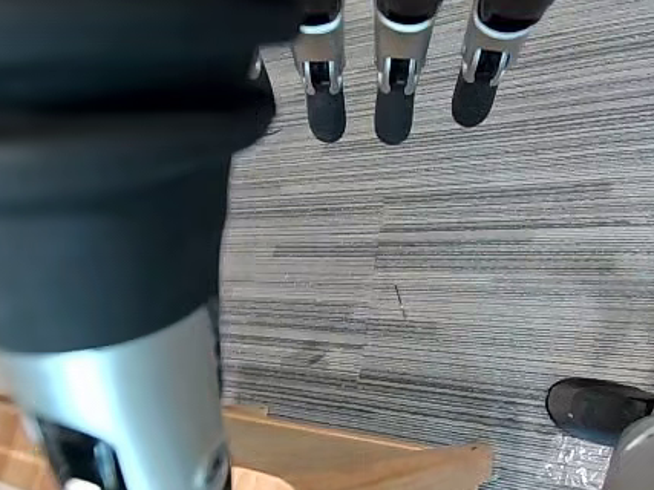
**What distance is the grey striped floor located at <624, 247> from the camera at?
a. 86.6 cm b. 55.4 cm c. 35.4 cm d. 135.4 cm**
b

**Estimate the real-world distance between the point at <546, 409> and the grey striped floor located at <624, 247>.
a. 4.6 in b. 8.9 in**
b

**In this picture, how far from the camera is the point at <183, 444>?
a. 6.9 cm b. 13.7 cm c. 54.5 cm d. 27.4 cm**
a

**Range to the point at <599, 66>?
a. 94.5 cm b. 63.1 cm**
b

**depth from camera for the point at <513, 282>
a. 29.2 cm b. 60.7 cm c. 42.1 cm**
b

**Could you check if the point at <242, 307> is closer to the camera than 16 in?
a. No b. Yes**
a

